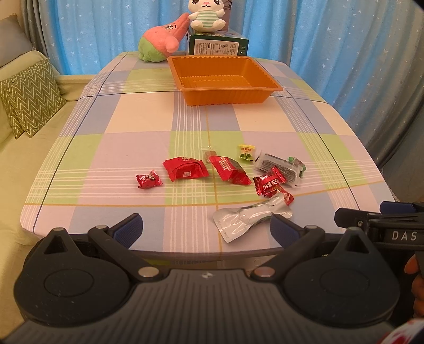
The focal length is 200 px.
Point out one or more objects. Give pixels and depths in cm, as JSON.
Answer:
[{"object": "table", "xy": [132, 119], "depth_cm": 41.5}]

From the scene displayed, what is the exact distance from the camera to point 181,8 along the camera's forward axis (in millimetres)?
747

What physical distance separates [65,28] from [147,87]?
3.529 feet

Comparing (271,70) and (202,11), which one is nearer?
(202,11)

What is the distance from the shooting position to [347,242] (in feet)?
0.222

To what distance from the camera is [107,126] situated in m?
0.392

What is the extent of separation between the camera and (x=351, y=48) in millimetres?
692

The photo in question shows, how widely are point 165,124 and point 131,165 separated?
12.9 cm

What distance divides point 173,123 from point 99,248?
369mm

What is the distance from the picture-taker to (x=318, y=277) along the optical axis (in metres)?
0.051

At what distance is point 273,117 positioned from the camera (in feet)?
1.552

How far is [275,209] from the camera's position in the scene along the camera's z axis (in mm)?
273

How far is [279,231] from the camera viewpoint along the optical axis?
119 mm

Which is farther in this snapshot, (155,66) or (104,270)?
(155,66)

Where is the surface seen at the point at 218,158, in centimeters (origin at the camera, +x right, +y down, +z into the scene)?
(1.8, -1.5, 31.0)

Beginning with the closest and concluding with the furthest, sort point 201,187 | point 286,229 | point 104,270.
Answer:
point 104,270
point 286,229
point 201,187

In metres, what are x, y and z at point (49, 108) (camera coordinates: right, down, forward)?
(-0.971, -0.368, 0.895)

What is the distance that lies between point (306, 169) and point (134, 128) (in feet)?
1.203
